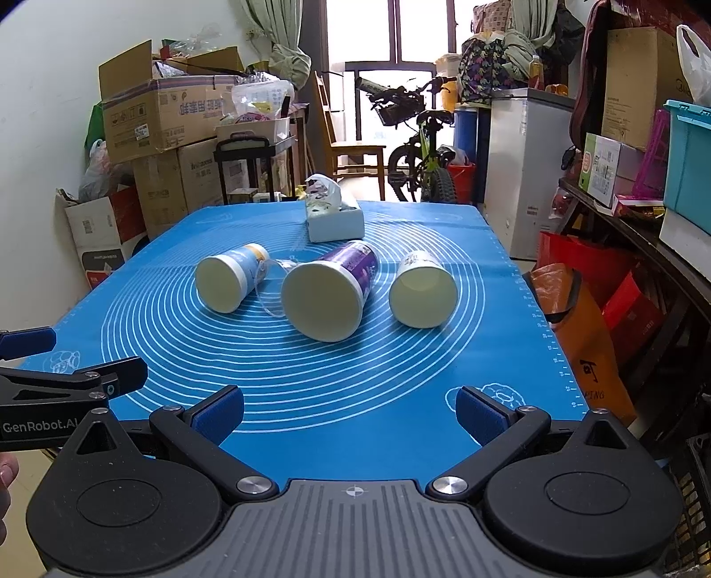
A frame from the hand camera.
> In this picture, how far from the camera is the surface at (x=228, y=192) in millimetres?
~1082 millimeters
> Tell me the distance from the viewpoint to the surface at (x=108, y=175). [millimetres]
~903 millimeters
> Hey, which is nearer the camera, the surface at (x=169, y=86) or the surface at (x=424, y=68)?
the surface at (x=169, y=86)
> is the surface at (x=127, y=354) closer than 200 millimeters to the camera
nope
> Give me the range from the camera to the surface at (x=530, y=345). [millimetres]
~313 millimeters
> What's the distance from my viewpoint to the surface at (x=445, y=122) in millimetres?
~940 millimeters
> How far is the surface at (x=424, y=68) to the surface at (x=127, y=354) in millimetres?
~3265 millimeters
